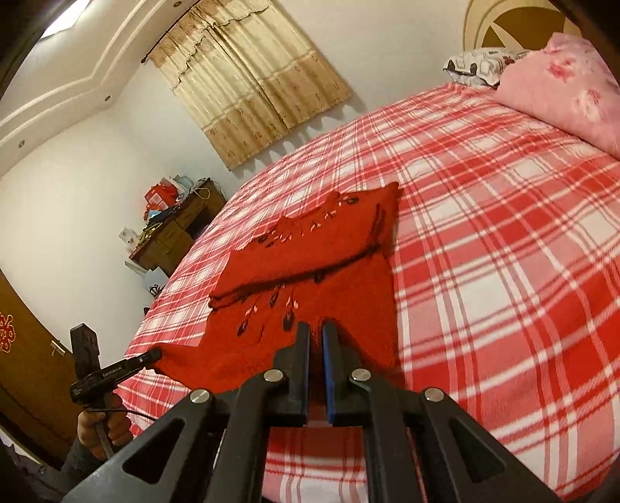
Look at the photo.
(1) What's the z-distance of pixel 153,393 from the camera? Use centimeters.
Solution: Maybe 38.4 cm.
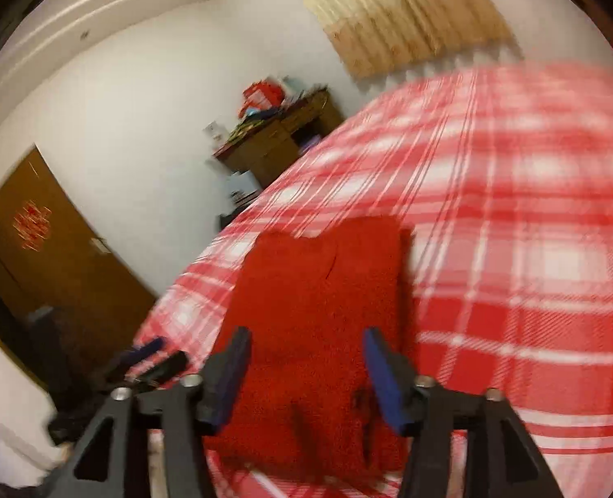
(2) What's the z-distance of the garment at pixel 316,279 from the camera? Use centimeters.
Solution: Maybe 22.3 cm.
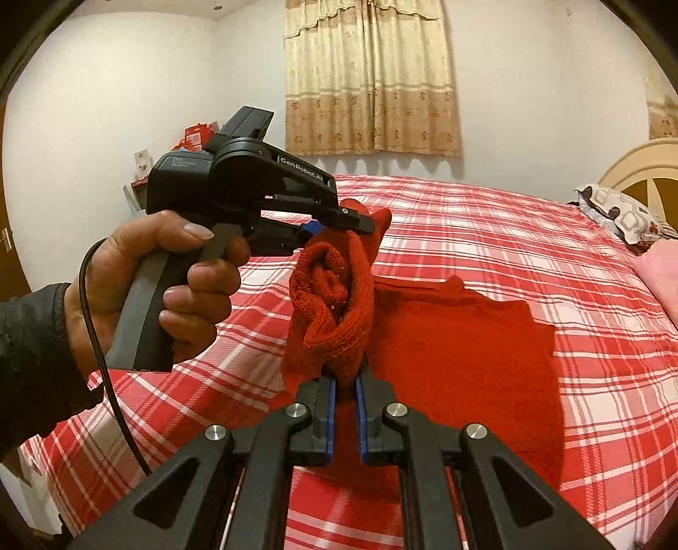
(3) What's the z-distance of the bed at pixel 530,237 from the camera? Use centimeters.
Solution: Maybe 49.3 cm.
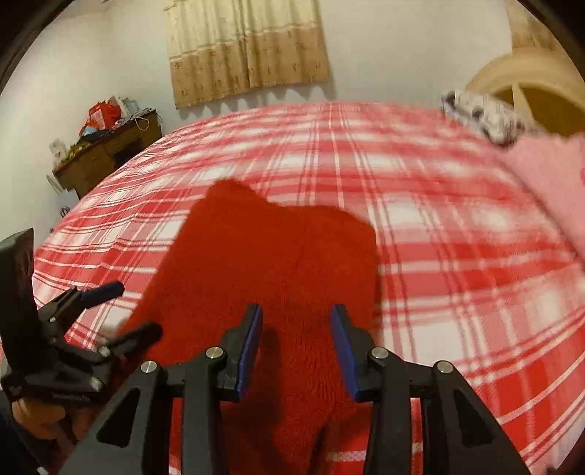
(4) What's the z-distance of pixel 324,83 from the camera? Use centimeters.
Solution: Maybe 151.5 cm.
